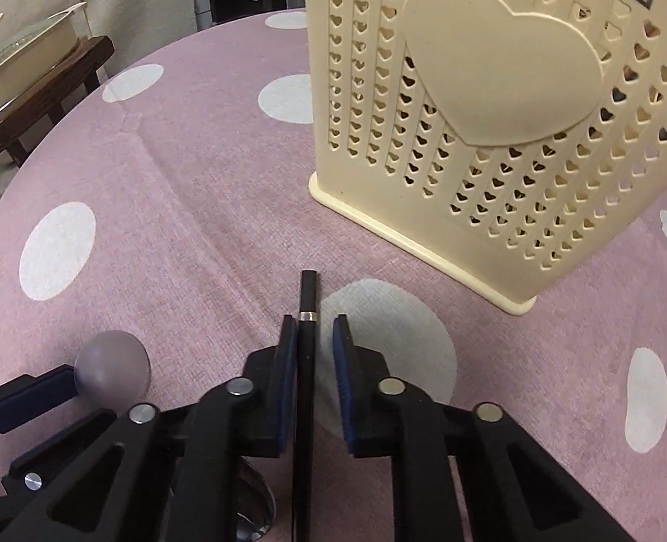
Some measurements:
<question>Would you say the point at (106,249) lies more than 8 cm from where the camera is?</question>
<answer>yep</answer>
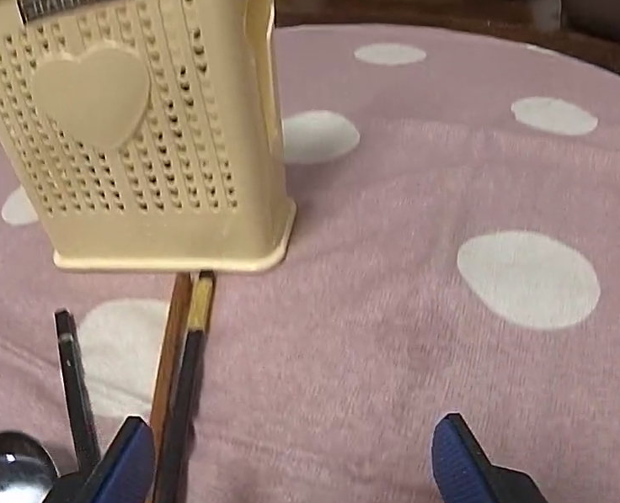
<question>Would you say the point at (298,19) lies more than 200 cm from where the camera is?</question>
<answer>nope</answer>
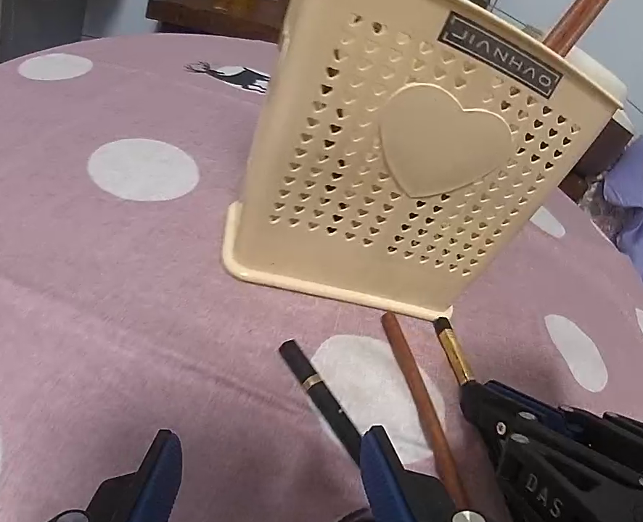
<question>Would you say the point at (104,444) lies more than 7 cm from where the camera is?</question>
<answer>yep</answer>
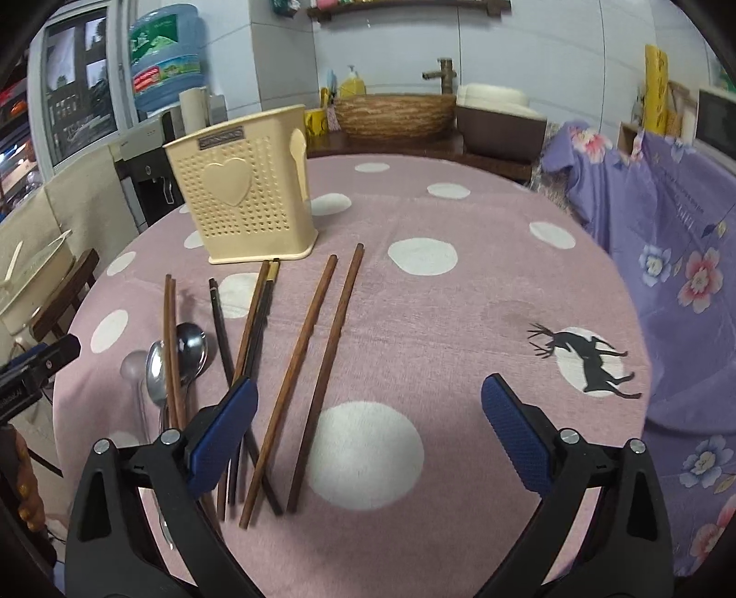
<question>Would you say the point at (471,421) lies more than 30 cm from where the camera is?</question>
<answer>nope</answer>
